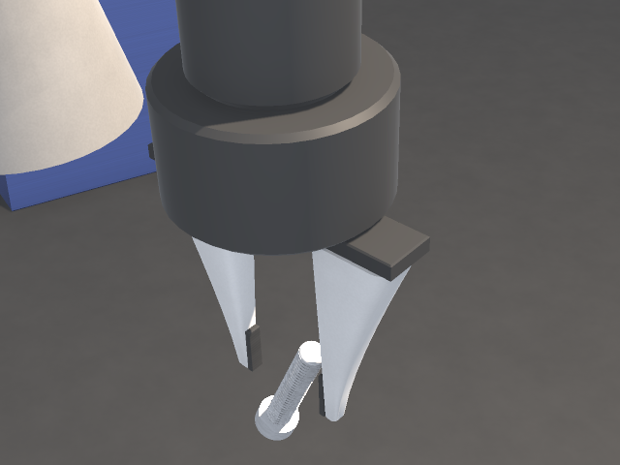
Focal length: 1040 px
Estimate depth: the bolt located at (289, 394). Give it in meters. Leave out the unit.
0.37

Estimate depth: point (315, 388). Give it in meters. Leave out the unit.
1.46

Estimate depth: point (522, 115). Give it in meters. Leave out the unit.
2.17

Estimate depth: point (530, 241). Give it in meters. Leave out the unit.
1.77

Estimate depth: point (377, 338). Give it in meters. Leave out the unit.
1.55

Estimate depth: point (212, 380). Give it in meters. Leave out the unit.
1.47

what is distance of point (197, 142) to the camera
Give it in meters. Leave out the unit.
0.28

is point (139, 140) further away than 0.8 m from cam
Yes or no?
yes

